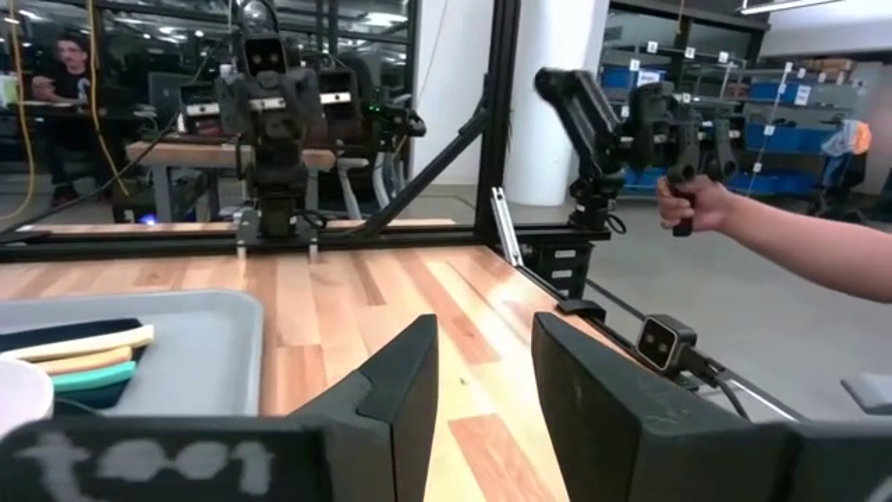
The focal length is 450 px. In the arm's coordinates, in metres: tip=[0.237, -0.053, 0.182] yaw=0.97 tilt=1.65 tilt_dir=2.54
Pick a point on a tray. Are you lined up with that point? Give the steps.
Tray: pixel (197, 378)
Going straight down, the gripper lands: below the image
Offset right in the image ≈ -0.225 m
Offset up in the image ≈ 0.253 m
Image right, in the arm's axes = (cos(yaw), sin(yaw)) = (cos(0.97), sin(0.97)) = (0.565, 0.825)
Image up, in the arm's axes = (-sin(yaw), cos(yaw)) = (-0.825, 0.565)
Move = offset right * image right + offset up * image up = -0.225 * (0.565, 0.825) + 0.253 * (-0.825, 0.565) = (-0.336, -0.043) m
Target = tip + move = (0.237, -0.053) + (-0.336, -0.043) = (-0.099, -0.096) m
Length of the move = sqrt((-0.336)^2 + (-0.043)^2) = 0.339 m
Lined up (within 0.02 m)? 0.339 >= 0.02, so no
